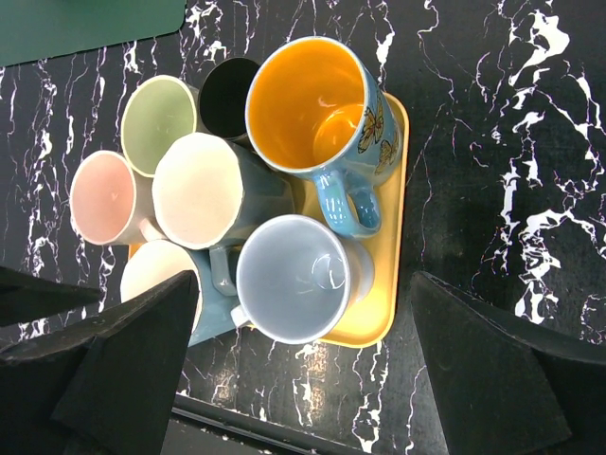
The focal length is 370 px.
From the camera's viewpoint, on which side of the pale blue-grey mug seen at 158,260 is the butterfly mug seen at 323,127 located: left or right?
right
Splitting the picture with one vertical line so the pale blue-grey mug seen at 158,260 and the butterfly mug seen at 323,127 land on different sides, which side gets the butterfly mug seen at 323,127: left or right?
right
